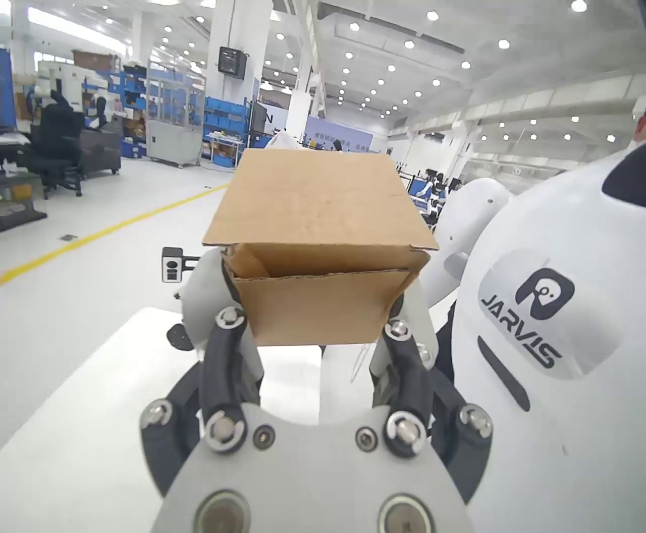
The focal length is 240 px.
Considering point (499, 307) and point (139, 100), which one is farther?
point (139, 100)

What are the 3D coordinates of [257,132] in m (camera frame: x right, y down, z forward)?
(-1.711, -4.075, 7.070)

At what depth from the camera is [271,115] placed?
24.910 ft

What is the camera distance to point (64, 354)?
120.7 cm

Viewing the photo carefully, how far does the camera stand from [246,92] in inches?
255.73

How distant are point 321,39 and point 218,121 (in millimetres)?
4224

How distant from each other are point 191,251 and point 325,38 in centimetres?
850.2

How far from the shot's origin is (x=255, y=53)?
6194 millimetres

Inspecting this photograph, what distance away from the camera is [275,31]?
6.91 metres

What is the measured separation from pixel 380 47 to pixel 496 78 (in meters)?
3.48

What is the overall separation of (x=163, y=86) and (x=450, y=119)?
26.733 ft

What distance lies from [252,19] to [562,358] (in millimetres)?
8842

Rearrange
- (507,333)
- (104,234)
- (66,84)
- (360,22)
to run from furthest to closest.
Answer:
(360,22), (66,84), (104,234), (507,333)

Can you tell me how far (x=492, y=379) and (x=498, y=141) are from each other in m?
9.32

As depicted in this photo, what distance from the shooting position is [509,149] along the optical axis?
6543 millimetres

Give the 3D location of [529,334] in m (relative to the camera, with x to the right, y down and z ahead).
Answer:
(0.142, 0.043, 0.152)

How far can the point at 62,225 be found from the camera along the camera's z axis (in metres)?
2.21

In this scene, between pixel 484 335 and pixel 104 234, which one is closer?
pixel 484 335

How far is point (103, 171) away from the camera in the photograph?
12.636 feet

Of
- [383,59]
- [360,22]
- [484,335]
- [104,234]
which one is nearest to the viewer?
[484,335]

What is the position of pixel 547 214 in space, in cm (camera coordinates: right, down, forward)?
(18.1, -4.3, 17.6)

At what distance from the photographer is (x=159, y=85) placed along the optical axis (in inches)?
197.84

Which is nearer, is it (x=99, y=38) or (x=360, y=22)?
(x=99, y=38)
